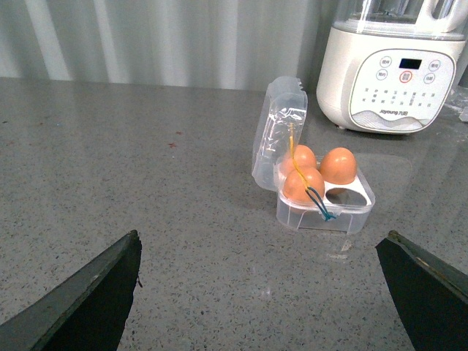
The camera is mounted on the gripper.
**The top egg seen at x=338, y=164 width, in millimeters? Just the number.**
41

**Guess how far the top egg seen at x=338, y=164 is from the lens. Measure in millimeters. Just the number.**
326

